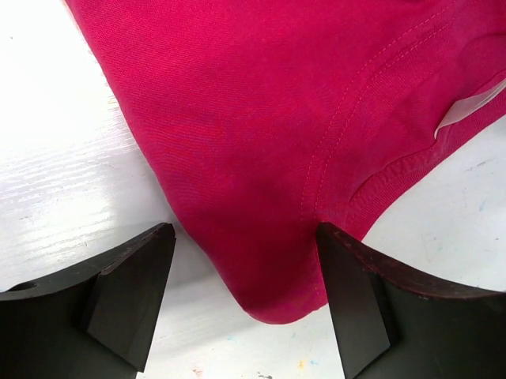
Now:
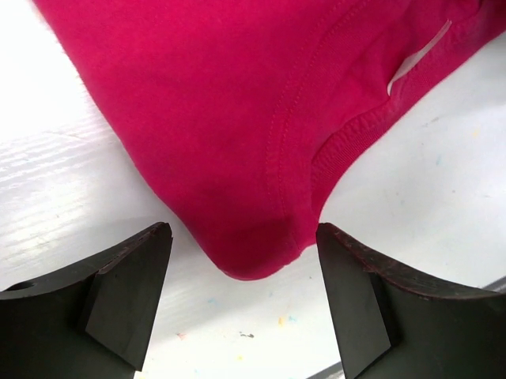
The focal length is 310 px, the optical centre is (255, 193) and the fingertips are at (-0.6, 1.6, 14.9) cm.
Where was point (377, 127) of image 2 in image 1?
[419, 170]
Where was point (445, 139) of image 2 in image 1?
[491, 184]
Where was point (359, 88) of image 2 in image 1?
[403, 130]
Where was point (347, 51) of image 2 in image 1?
[394, 92]
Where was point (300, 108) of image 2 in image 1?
[340, 149]
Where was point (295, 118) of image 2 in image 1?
[334, 159]
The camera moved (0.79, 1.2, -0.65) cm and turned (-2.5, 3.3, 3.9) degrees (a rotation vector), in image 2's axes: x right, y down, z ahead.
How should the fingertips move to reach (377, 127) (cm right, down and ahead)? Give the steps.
In image 1: (419, 170)
Lens distortion: small
With the camera's turn undone = (419, 170) rotated by (2.5, -3.3, -3.9) degrees = (395, 147)
Parallax in y = 147 − 127 = 20 px
Pixels from centre = 147 − 193 = -46 px
Depth = (focal length × move down − pixels from centre × move ahead) ÷ parallax = (310 × 1.2 − (-46) × (-0.65)) ÷ 20 = (372 − 29.9) ÷ 20 = 342.1 ÷ 20 = 17.1 cm
Right of the camera = (x − centre x) × depth ÷ focal length = (377 − 255) × 17.1 ÷ 310 = 6.7 cm
Down from the camera = (y − centre y) × depth ÷ focal length = (127 − 193) × 17.1 ÷ 310 = -3.6 cm
Offset = (right, down, depth) − fingertips = (6.7, -3.6, 17.1) − (-0.6, 1.6, 14.9) = (7.3, -5.2, 2.2) cm
If I closed now, would that point be between the fingertips? no
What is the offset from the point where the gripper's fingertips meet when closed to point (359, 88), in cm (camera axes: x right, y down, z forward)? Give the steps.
In image 1: (403, 130)
Lens distortion: small
With the camera's turn undone = (403, 130) rotated by (2.5, -3.3, -3.9) degrees = (378, 108)
Parallax in y = 108 − 88 = 20 px
Pixels from centre = 108 − 193 = -85 px
Depth = (focal length × move down − pixels from centre × move ahead) ÷ parallax = (310 × 1.2 − (-85) × (-0.65)) ÷ 20 = (372 − 55.25) ÷ 20 = 316.75 ÷ 20 = 15.8 cm
Right of the camera = (x − centre x) × depth ÷ focal length = (359 − 255) × 15.8 ÷ 310 = 5.3 cm
Down from the camera = (y − centre y) × depth ÷ focal length = (88 − 193) × 15.8 ÷ 310 = -5.4 cm
Offset = (right, down, depth) − fingertips = (5.3, -5.4, 15.8) − (-0.6, 1.6, 14.9) = (5.9, -7.0, 0.9) cm
If I closed now, would that point be between the fingertips? no
